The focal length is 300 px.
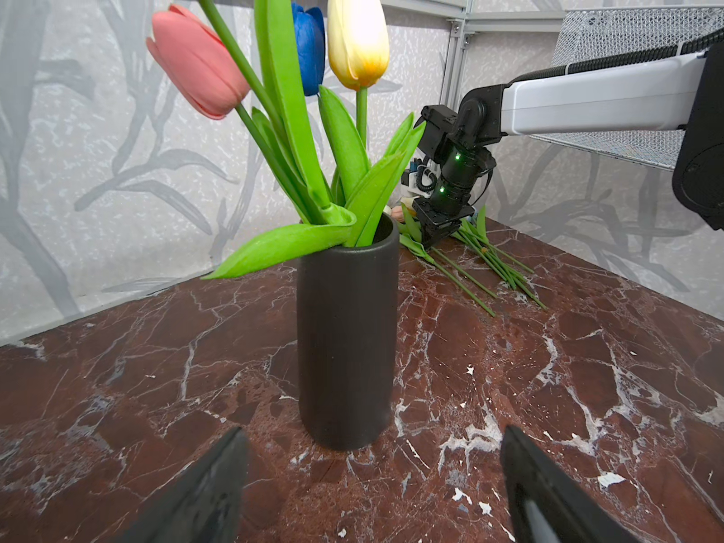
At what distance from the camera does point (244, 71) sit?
156 millimetres

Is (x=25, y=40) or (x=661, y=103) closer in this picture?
(x=661, y=103)

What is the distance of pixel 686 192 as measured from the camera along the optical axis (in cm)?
25.5

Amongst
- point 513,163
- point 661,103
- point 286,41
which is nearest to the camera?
point 286,41

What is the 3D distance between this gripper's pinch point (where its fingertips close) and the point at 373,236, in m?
0.141

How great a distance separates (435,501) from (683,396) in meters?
0.349

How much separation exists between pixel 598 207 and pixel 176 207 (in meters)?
0.788

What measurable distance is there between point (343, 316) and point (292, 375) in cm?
19.3

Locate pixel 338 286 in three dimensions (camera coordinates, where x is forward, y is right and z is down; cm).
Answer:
(20.4, -1.5, 0.9)

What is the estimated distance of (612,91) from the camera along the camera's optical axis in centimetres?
29.3

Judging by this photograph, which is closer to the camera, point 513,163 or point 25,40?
point 25,40

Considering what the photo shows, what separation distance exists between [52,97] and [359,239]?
0.423 meters

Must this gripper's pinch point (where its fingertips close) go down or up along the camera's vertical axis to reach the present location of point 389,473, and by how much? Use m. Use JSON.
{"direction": "down", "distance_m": 0.130}

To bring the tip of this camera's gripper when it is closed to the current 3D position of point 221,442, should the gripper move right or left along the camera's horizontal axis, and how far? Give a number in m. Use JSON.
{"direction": "left", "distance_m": 0.042}

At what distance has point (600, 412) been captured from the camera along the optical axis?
34.3 centimetres

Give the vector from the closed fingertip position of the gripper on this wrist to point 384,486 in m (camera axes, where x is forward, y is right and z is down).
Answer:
(0.187, 0.019, 0.136)

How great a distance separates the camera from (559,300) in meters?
0.499

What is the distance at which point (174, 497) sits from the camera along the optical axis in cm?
6.8

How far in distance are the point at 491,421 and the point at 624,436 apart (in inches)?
5.69

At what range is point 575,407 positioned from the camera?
0.348m

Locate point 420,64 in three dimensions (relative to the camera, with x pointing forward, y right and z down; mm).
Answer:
(680, 133, -436)

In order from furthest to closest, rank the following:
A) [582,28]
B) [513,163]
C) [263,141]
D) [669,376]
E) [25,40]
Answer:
[513,163], [582,28], [669,376], [25,40], [263,141]

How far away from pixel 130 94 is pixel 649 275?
90.6cm

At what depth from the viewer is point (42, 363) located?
37.9 centimetres

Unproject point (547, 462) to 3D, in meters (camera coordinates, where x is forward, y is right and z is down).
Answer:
(0.074, 0.047, 0.045)

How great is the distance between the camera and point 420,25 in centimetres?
63.6

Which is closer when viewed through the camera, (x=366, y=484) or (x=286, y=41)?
(x=286, y=41)
